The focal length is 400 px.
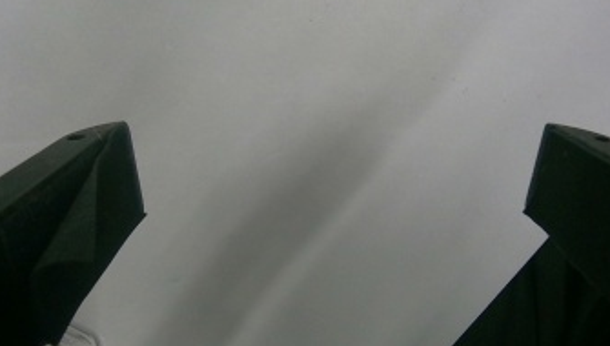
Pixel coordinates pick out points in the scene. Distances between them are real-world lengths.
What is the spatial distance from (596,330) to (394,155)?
208mm

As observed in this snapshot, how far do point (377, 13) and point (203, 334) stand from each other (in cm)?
14.1

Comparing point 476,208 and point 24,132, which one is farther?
point 476,208

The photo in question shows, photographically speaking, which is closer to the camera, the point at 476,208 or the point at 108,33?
the point at 108,33

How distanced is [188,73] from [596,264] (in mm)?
127

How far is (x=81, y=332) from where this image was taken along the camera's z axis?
0.156 m

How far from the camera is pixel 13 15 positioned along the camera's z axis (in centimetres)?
13.0

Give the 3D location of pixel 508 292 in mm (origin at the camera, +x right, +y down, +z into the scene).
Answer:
(122, 71, 234)

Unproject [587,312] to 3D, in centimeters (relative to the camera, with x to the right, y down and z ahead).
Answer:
(17.9, 8.8, 24.5)

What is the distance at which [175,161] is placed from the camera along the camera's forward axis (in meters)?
0.145

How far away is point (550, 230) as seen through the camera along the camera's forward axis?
3.35 inches

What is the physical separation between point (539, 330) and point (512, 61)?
7.46 inches

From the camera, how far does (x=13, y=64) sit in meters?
0.133

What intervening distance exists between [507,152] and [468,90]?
3.0cm

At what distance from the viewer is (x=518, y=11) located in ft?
0.466

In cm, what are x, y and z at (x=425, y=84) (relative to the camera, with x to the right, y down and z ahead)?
(4.5, -3.3, 14.6)

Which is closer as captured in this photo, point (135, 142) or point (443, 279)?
point (135, 142)

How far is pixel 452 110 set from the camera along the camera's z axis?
149 millimetres

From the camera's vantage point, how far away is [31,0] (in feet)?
0.423

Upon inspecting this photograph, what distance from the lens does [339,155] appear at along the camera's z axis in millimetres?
149

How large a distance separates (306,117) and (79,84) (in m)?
0.080
